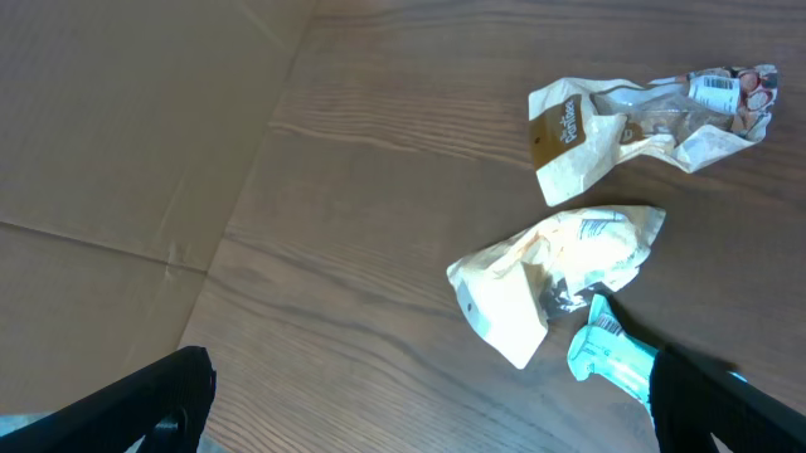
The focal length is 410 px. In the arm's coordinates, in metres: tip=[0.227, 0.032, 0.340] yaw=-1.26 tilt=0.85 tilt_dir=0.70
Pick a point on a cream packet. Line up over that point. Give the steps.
Cream packet: pixel (684, 120)
Going straight down, the gripper lands at: (545, 363)
Gap right in the picture ≈ 0.145 m
Gap up in the picture ≈ 0.212 m
Picture right, in the arm's axes = (cos(yaw), sin(yaw)) = (cos(-1.26), sin(-1.26)) = (0.306, -0.952)
Picture up, in the arm's axes = (-sin(yaw), cos(yaw)) = (0.952, 0.306)
Move = gap right * picture right + gap up * picture up = 0.145 * (0.306, -0.952) + 0.212 * (0.952, 0.306) = (0.246, -0.073) m
Goal = tip + move = (0.227, 0.032) + (0.246, -0.073) = (0.473, -0.041) m
Distance to move = sqrt(0.246^2 + (-0.073)^2) = 0.257 m
Lined up already (within 0.02 m)? 0.257 >= 0.02, so no
